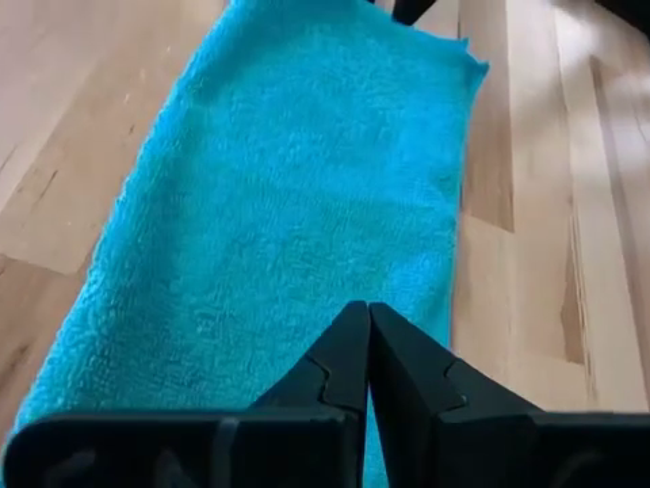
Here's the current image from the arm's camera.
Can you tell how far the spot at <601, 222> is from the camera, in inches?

10.8 inches.

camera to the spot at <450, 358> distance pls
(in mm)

73 millimeters.

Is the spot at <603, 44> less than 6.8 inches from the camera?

No.

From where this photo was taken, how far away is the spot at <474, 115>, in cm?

26.7 centimeters.

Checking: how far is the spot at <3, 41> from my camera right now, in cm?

17.1 centimeters.

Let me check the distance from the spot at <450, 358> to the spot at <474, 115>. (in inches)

9.0 inches.

